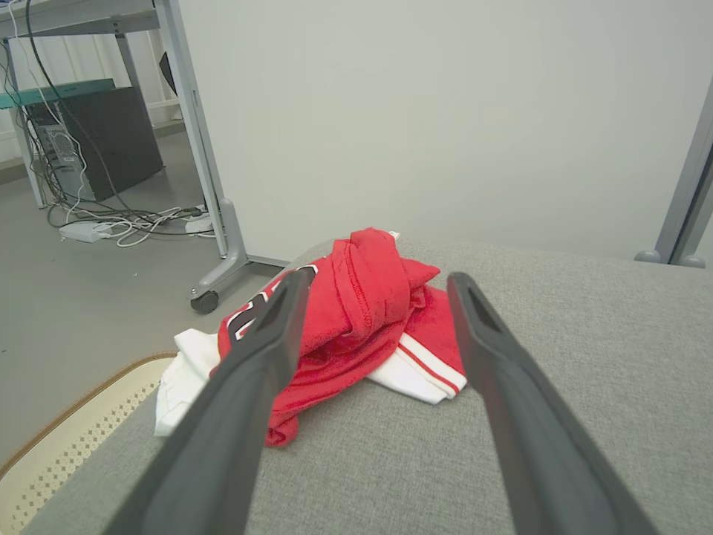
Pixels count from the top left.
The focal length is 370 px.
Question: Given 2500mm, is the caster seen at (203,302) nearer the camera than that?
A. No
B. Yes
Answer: B.

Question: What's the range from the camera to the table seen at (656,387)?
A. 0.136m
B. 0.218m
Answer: B.

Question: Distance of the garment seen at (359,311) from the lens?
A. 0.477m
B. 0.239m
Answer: B.

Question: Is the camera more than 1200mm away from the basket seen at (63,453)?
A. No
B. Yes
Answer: A.

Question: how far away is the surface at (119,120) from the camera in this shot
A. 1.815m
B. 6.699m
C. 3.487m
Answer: A.

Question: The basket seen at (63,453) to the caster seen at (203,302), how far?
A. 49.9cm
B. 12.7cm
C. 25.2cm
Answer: A.

